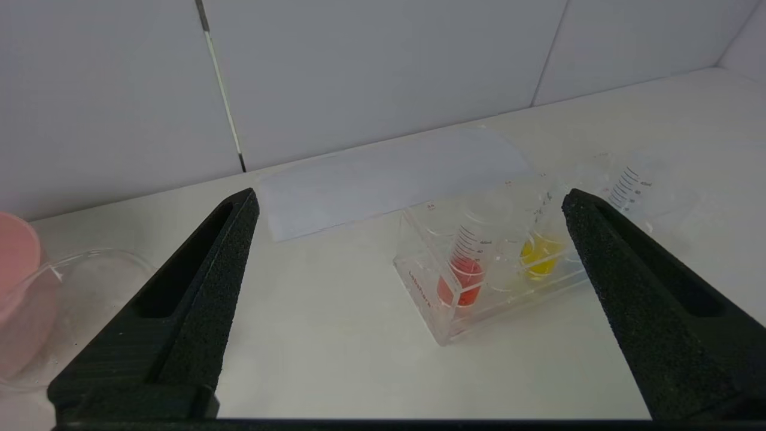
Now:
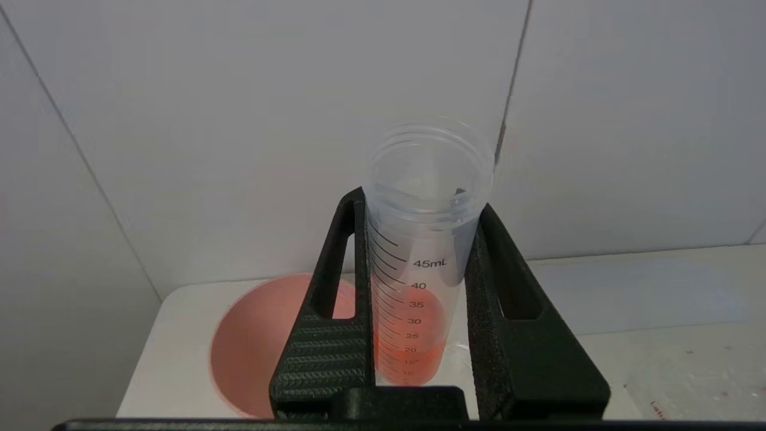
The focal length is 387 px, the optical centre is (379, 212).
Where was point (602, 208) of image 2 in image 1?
[372, 86]
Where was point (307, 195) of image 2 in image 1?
out of view
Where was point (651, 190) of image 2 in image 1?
[419, 58]
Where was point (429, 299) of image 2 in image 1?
moved
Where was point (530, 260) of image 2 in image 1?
[312, 159]
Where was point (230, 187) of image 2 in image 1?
out of view
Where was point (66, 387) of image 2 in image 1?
out of view
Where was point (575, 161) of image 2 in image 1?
[315, 24]
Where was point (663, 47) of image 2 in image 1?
out of view
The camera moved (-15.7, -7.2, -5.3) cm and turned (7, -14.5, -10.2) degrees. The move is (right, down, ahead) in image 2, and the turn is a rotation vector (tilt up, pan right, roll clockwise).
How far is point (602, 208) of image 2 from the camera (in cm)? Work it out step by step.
Match in image 1: (372, 86)
Lens distortion: small
Without the rotation = (372, 86) rotated by (-7, 14.5, 10.2) degrees = (489, 143)
Shift in x = 489 − 602 = -113 px
Pixels from centre = 489 − 379 = 110 px
Depth = (focal length × move right − pixels from centre × move ahead) ÷ shift = (387 × (-15.7) − 110 × (-5.3)) ÷ (-113) = (-6075.9 − (-583)) ÷ (-113) = -5492.9 ÷ (-113) = 48.6 cm
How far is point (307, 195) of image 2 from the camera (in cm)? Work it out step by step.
Match in image 1: out of view, so can't triangulate
Estimated depth ≈ 41.4 cm
